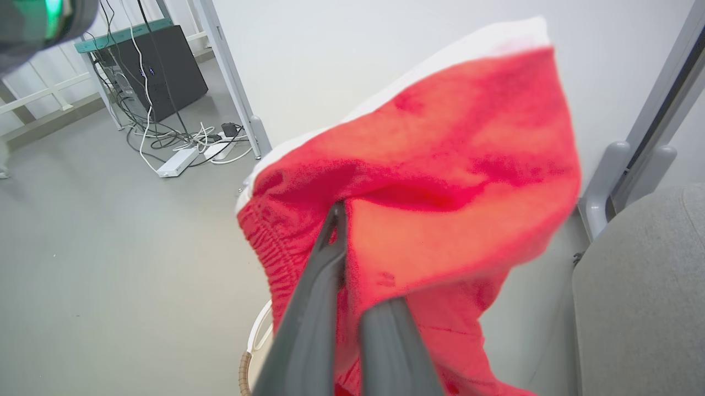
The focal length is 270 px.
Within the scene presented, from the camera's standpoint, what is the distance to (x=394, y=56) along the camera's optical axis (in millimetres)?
591

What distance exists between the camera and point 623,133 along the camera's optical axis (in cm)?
51.3

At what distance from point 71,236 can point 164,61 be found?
1.19m

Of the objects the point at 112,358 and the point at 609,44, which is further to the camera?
the point at 112,358

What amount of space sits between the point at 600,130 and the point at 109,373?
1.14 metres

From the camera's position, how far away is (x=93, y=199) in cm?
107.6

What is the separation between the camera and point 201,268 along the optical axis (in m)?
0.73

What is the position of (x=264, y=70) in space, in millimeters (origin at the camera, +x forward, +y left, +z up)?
(746, 240, 349)

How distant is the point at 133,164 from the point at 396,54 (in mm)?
1338

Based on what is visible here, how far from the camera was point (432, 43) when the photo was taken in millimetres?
546

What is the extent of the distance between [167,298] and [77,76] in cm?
231.5

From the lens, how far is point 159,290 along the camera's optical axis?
691mm

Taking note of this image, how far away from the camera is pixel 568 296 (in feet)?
1.77

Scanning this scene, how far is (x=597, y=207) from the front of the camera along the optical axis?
604mm

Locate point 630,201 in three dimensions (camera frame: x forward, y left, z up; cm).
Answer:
(57.5, -63.1, -1.2)

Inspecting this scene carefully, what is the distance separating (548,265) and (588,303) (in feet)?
0.83

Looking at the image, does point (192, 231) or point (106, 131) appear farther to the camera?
point (106, 131)

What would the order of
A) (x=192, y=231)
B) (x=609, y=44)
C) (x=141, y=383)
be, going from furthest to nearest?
(x=192, y=231)
(x=141, y=383)
(x=609, y=44)

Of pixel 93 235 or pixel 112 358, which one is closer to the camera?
pixel 112 358

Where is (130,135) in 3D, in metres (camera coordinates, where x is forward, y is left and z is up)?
(1.543, 1.287, 0.356)

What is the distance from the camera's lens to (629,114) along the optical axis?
0.49 metres

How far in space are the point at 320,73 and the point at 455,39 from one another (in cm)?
32.5

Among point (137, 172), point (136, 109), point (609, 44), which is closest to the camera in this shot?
point (609, 44)
